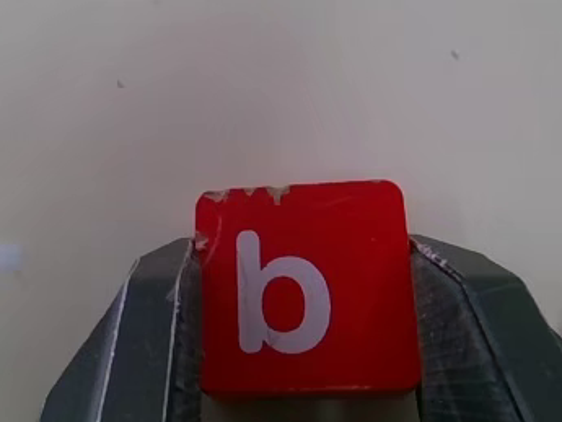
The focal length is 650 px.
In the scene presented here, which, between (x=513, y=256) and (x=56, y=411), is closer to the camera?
(x=56, y=411)

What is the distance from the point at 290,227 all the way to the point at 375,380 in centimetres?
2.5

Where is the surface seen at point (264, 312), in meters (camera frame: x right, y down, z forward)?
(-0.002, 0.015, 0.095)

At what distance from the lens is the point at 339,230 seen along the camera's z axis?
99 millimetres

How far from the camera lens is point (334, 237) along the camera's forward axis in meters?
0.099

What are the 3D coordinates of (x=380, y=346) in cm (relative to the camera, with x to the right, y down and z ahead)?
(1.4, 1.9, 9.3)

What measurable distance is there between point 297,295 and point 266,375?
0.041 feet

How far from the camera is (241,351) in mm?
93

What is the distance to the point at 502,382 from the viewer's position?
68 millimetres

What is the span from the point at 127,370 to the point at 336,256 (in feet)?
0.133

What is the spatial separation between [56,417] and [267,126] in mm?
59

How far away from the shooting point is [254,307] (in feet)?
0.312

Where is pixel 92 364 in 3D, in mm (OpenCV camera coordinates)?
(-21, 17, 68)

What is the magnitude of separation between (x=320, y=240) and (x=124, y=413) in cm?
4.5

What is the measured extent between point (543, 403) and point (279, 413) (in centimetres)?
3.8

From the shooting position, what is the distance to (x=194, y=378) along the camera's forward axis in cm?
8.0

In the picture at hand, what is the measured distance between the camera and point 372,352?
92mm

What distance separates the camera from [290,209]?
0.101 meters

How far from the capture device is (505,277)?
0.280ft
